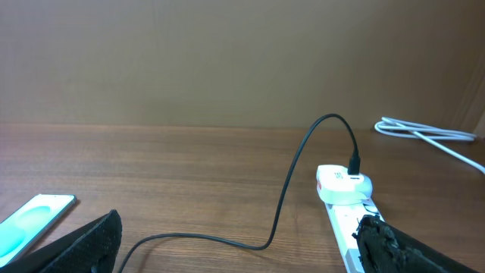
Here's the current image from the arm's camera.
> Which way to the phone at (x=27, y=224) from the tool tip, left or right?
left
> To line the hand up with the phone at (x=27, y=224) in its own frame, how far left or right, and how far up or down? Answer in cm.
left by 28.9cm, down by 17.4cm
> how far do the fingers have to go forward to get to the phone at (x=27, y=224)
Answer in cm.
about 17.7cm
